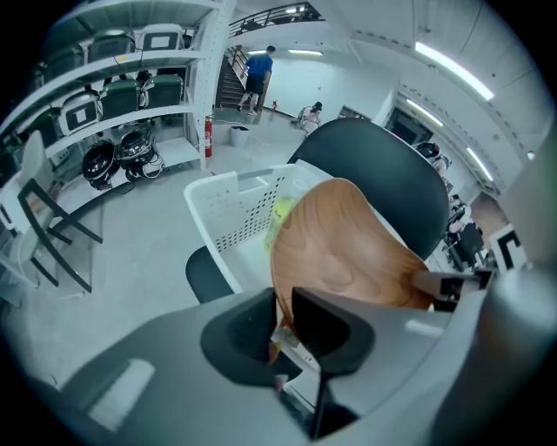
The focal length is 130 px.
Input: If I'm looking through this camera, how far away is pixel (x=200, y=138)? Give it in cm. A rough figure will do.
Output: Its depth is about 90 centimeters.
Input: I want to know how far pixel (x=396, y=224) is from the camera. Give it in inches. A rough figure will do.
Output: Around 10 inches.
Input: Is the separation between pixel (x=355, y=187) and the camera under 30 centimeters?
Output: yes
